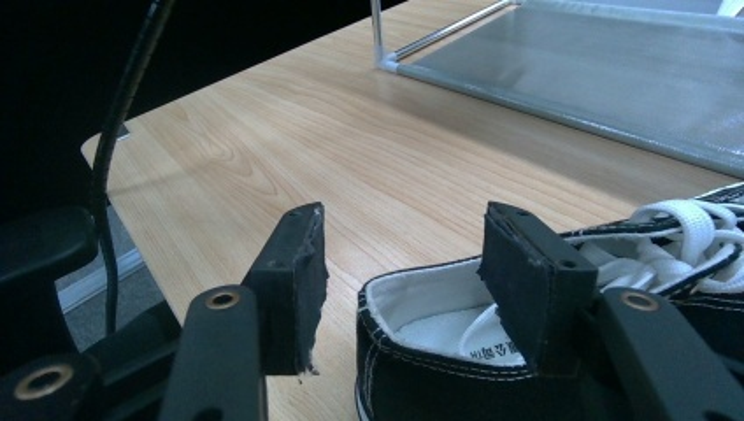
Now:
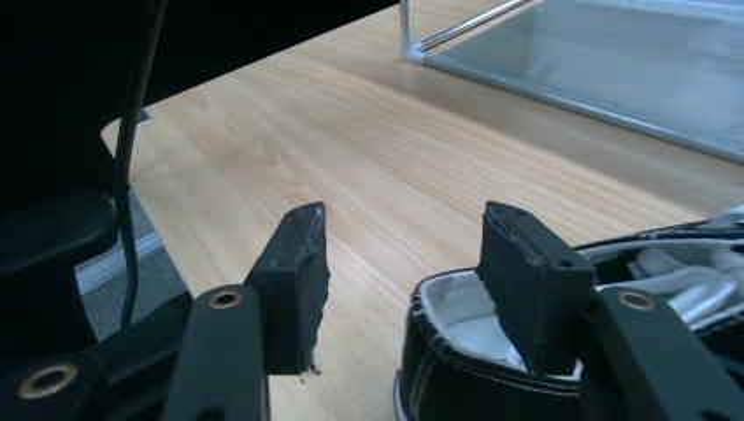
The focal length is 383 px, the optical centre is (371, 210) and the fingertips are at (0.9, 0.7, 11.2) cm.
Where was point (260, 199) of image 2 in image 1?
[237, 208]
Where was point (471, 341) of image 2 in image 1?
[428, 337]
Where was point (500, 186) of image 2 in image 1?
[466, 190]
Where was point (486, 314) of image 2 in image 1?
[445, 311]
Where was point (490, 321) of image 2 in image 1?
[448, 318]
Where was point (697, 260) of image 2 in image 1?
[626, 253]
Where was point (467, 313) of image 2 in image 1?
[424, 310]
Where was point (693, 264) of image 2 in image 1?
[622, 256]
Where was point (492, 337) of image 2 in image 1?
[449, 333]
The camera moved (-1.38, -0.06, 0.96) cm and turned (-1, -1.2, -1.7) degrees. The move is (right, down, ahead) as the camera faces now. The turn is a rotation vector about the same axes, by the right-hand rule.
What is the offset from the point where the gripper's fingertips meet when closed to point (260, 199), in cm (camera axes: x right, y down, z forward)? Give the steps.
In image 1: (237, 208)
Lens distortion: small
Corrected for the turn = (237, 208) rotated by (1, 1.2, 1.7) degrees = (246, 198)
Parallax in x = 246 - 260 = -14 px
Pixels from centre = 246 - 371 = -125 px
Depth = (focal length * move right - pixels from centre * move ahead) / parallax = (383 * (-1.38) - (-125) * 0.96) / (-14) = (-528.54 - (-120)) / (-14) = -408.54 / (-14) = 29.2 cm
Right of the camera = (x - centre x) * depth / focal length = (260 - 371) * 29.2 / 383 = -8.5 cm
Down from the camera = (y - centre y) * depth / focal length = (199 - 210) * 29.2 / 383 = -0.8 cm
From the fingertips = (right, down, depth) - fingertips = (-8.5, -0.8, 29.2) - (0.9, 0.7, 11.2) = (-9.4, -1.5, 18.0) cm
Would the fingertips close on that exact spot? no
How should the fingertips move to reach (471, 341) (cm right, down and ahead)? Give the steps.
In image 1: (428, 337)
Lens distortion: small
Corrected for the turn = (428, 337) rotated by (1, 1.2, 1.7) degrees = (432, 332)
Parallax in x = 432 - 471 = -39 px
Pixels from centre = 432 - 371 = 61 px
Depth = (focal length * move right - pixels from centre * move ahead) / parallax = (383 * (-1.38) - 61 * 0.96) / (-39) = (-528.54 - 58.56) / (-39) = -587.1 / (-39) = 15.1 cm
Right of the camera = (x - centre x) * depth / focal length = (471 - 371) * 15.1 / 383 = 3.9 cm
Down from the camera = (y - centre y) * depth / focal length = (341 - 210) * 15.1 / 383 = 5.2 cm
From the fingertips = (right, down, depth) - fingertips = (3.9, 5.2, 15.1) - (0.9, 0.7, 11.2) = (3.0, 4.5, 3.9) cm
Would the fingertips close on that exact spot? no
